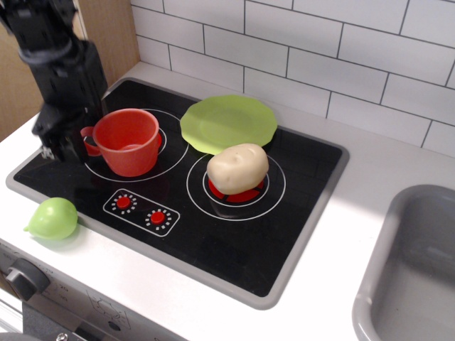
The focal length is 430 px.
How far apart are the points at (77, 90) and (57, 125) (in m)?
0.032
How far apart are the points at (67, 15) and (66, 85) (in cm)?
5.2
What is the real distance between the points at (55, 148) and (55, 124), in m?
0.022
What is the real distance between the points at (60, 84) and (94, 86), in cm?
2.6
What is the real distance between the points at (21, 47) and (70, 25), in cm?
3.9
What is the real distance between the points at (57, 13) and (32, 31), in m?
0.023
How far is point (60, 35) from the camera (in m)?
0.325
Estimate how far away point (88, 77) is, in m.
0.332
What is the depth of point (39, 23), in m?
0.304
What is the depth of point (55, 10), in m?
0.301
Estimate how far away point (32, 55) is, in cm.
32.2
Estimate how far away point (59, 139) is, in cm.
35.8
